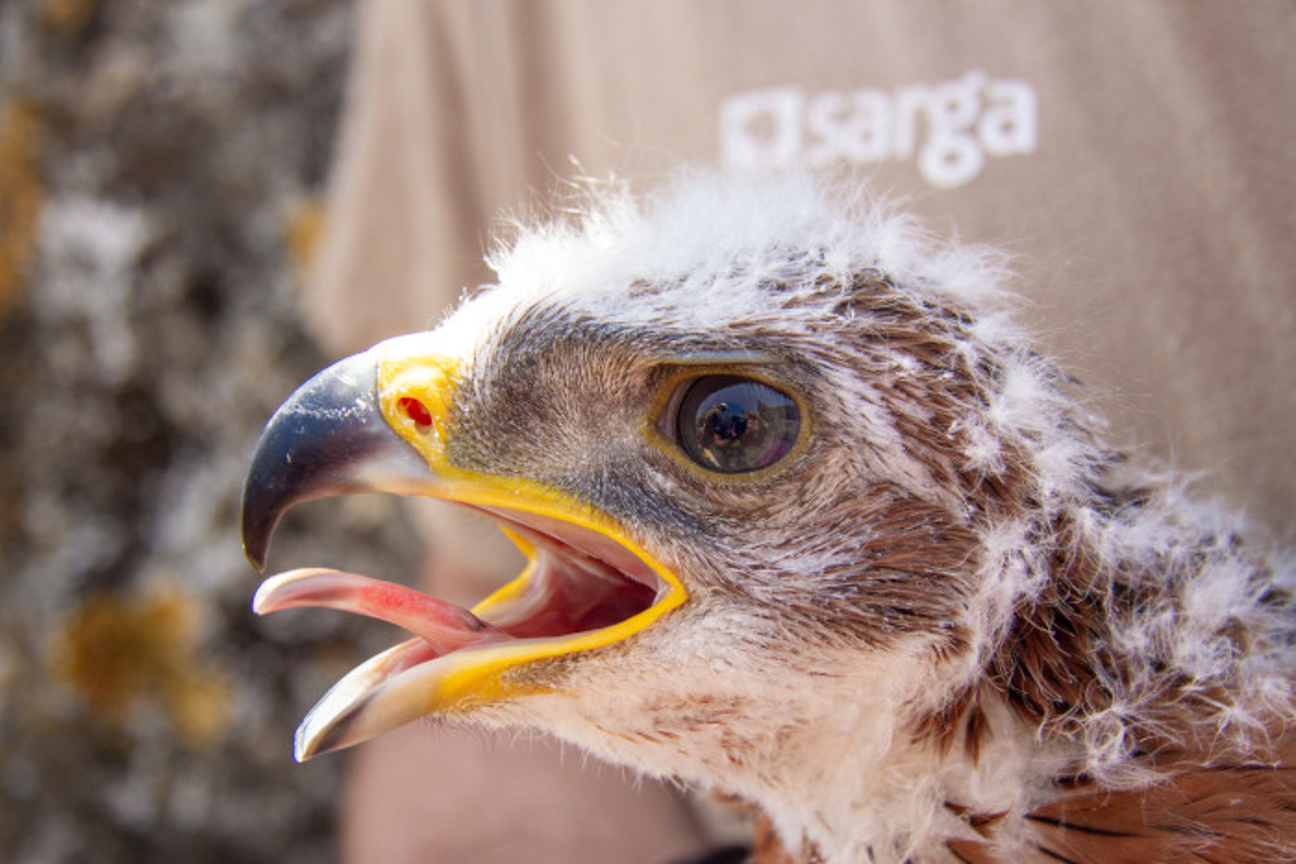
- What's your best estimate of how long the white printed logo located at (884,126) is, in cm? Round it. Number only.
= 8
